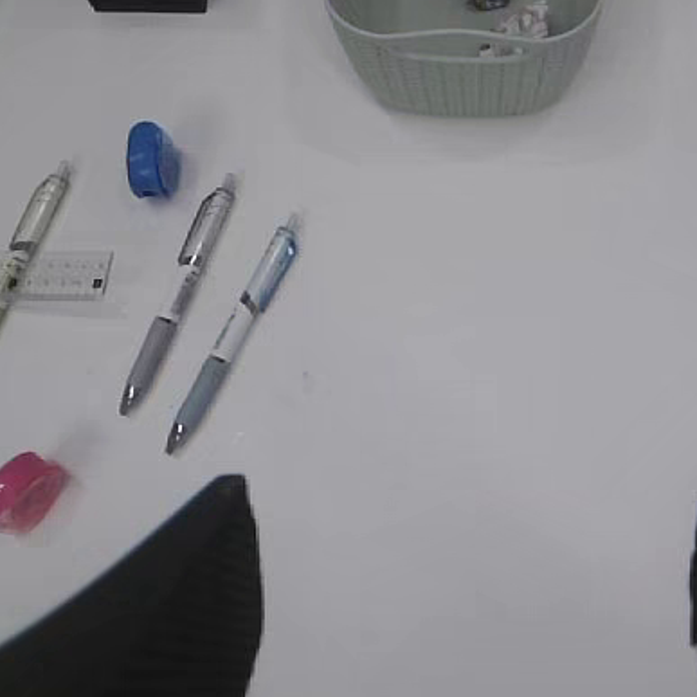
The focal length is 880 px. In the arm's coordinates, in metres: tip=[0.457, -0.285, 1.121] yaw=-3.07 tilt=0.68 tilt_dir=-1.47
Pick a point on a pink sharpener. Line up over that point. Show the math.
Pink sharpener: pixel (26, 488)
Where the gripper would land: (476, 525)
Offset right in the picture: about -0.222 m
Offset up in the picture: about 0.020 m
Picture right, in the arm's axes = (cos(yaw), sin(yaw)) = (cos(-3.07), sin(-3.07)) = (-0.997, -0.072)
Picture up, in the arm's axes = (-sin(yaw), cos(yaw)) = (0.072, -0.997)
Move = offset right * picture right + offset up * picture up = -0.222 * (-0.997, -0.072) + 0.020 * (0.072, -0.997) = (0.223, -0.004) m
Goal = tip + move = (0.457, -0.285) + (0.223, -0.004) = (0.680, -0.289) m
Length of the move = sqrt(0.223^2 + (-0.004)^2) = 0.223 m
Lined up before the move (within 0.02 m)? 0.223 >= 0.02, so no
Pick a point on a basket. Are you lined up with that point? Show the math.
Basket: pixel (413, 38)
Where the gripper would land: (476, 525)
Offset right in the picture: about -0.029 m
Offset up in the picture: about 0.239 m
Picture right, in the arm's axes = (cos(yaw), sin(yaw)) = (cos(-3.07), sin(-3.07)) = (-0.997, -0.072)
Picture up, in the arm's axes = (-sin(yaw), cos(yaw)) = (0.072, -0.997)
Move = offset right * picture right + offset up * picture up = -0.029 * (-0.997, -0.072) + 0.239 * (0.072, -0.997) = (0.046, -0.236) m
Goal = tip + move = (0.457, -0.285) + (0.046, -0.236) = (0.503, -0.521) m
Length of the move = sqrt(0.046^2 + (-0.236)^2) = 0.240 m
Lined up (within 0.02 m)? 0.240 >= 0.02, so no
